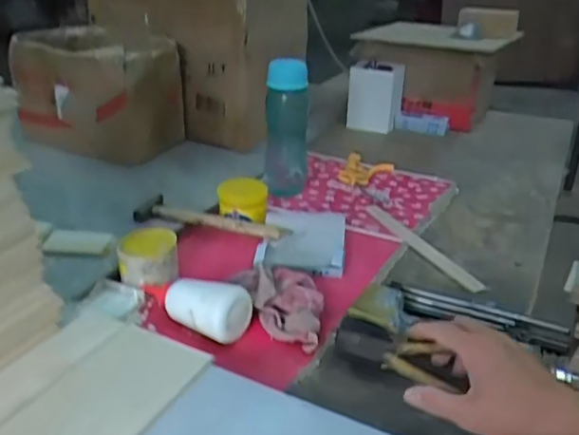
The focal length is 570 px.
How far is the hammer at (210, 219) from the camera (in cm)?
91.4
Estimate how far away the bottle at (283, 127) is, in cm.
108.3
